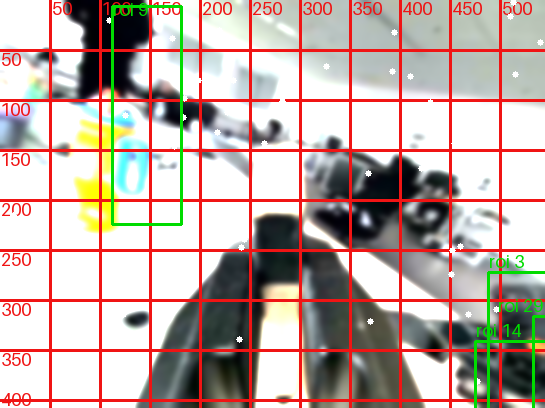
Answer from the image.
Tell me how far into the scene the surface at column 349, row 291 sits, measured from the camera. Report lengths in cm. It's roughly 6.2 centimetres from the lens.
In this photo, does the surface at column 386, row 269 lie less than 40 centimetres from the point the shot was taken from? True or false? False
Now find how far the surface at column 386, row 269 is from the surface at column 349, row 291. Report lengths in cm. Somewhere around 71.6 centimetres.
